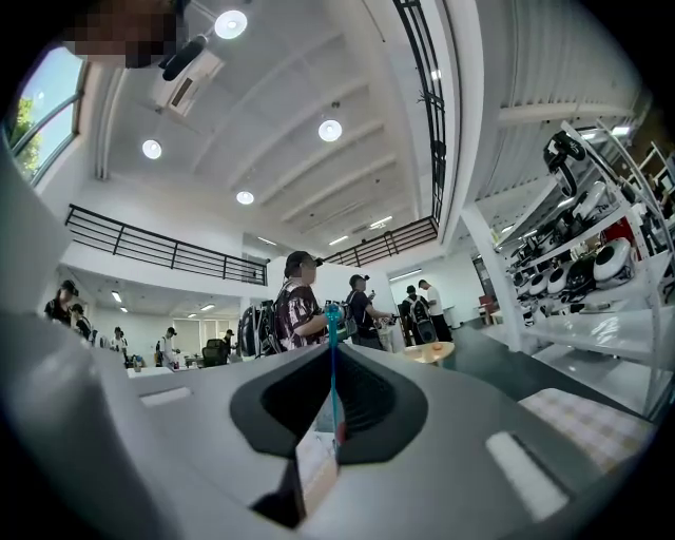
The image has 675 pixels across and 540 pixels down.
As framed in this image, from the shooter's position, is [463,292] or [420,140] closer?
[420,140]

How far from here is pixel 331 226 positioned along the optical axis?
25.051 ft

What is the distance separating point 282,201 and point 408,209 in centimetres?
584.6

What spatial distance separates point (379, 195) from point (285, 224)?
4.35 metres

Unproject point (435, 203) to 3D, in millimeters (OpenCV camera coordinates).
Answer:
(2820, -1913, 4073)

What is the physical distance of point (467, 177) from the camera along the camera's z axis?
160.4 cm

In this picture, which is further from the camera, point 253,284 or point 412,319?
point 253,284

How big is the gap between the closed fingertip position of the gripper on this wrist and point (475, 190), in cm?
287.7

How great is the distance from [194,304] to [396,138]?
8267 millimetres

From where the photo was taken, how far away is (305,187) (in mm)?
5492

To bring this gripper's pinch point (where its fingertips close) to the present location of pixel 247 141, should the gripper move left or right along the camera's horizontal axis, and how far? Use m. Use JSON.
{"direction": "left", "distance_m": 2.604}

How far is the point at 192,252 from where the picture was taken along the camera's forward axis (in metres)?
3.50

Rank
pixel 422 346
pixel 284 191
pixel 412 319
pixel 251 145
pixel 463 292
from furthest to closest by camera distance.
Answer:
pixel 284 191 → pixel 463 292 → pixel 251 145 → pixel 412 319 → pixel 422 346

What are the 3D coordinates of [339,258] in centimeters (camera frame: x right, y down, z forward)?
(0.8, -34.4, 588.4)

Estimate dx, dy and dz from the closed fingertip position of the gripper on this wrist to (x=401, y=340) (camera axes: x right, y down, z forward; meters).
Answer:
(1.298, 1.438, 2.904)

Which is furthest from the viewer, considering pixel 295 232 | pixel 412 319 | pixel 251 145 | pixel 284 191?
pixel 295 232

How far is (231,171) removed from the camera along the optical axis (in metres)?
4.14

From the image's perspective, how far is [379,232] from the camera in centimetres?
782.1

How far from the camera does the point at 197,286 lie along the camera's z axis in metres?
3.34

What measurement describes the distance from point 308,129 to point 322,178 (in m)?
1.85

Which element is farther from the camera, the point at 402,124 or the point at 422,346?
the point at 402,124

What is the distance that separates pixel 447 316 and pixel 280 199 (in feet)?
24.21

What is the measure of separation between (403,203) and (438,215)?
304.3 cm

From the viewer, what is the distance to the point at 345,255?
587.4 centimetres

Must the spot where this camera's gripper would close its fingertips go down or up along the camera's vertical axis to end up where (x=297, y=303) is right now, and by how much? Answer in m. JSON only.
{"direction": "down", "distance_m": 0.145}

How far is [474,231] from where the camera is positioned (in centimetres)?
211.2

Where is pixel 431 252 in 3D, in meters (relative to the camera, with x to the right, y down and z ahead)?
(2.893, -0.485, 4.538)
